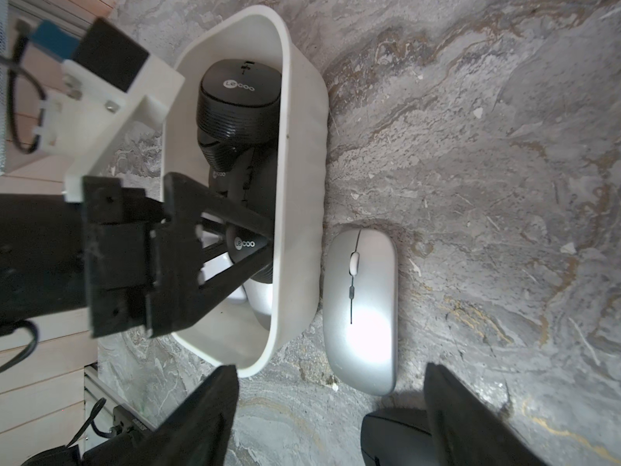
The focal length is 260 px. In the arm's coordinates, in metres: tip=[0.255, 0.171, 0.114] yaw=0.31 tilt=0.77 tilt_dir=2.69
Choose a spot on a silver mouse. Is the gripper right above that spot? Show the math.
Silver mouse: pixel (360, 311)
Spot straight below the gripper: (420, 314)
Offset right in the picture ≈ -0.033 m
Offset up in the picture ≈ 0.002 m
Picture right, in the arm's axes = (cos(yaw), sin(yaw)) = (cos(0.31), sin(0.31)) = (0.952, 0.305)
Picture up, in the arm's axes = (-sin(yaw), cos(yaw)) = (-0.305, 0.952)
Move = offset right × picture right + offset up × picture up = -0.033 × (0.952, 0.305) + 0.002 × (-0.305, 0.952) = (-0.032, -0.008) m
New position = tip + move = (0.255, 0.171) + (-0.032, -0.008) = (0.223, 0.163) m
Length of the move = √((-0.032)² + (-0.008)²) = 0.033 m
Lined up (within 0.02 m)? 0.033 ≥ 0.02, so no
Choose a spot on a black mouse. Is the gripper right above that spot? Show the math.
Black mouse: pixel (395, 435)
Spot straight below the gripper: (420, 314)
Offset right in the picture ≈ -0.009 m
Offset up in the picture ≈ -0.067 m
Picture right, in the arm's axes = (cos(yaw), sin(yaw)) = (cos(0.31), sin(0.31)) = (0.952, 0.305)
Picture up, in the arm's axes = (-sin(yaw), cos(yaw)) = (-0.305, 0.952)
Move = offset right × picture right + offset up × picture up = -0.009 × (0.952, 0.305) + (-0.067) × (-0.305, 0.952) = (0.012, -0.067) m
New position = tip + move = (0.255, 0.171) + (0.012, -0.067) = (0.267, 0.104) m
Length of the move = √(0.012² + (-0.067)²) = 0.068 m
Lined up (within 0.02 m)? 0.068 ≥ 0.02, so no
